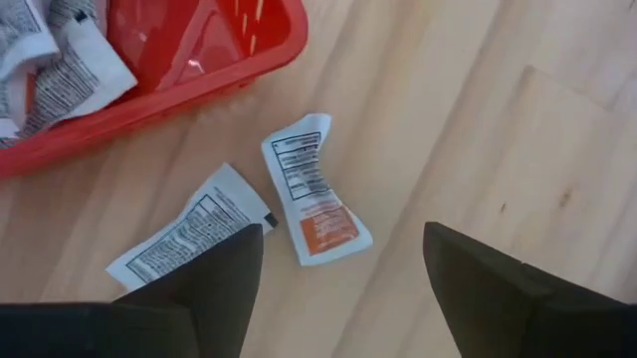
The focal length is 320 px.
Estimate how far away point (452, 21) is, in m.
0.134
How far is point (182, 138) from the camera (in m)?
0.125
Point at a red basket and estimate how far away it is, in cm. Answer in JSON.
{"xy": [195, 46], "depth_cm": 12.2}
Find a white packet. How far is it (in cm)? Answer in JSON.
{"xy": [328, 232], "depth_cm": 12.8}
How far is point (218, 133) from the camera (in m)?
0.127
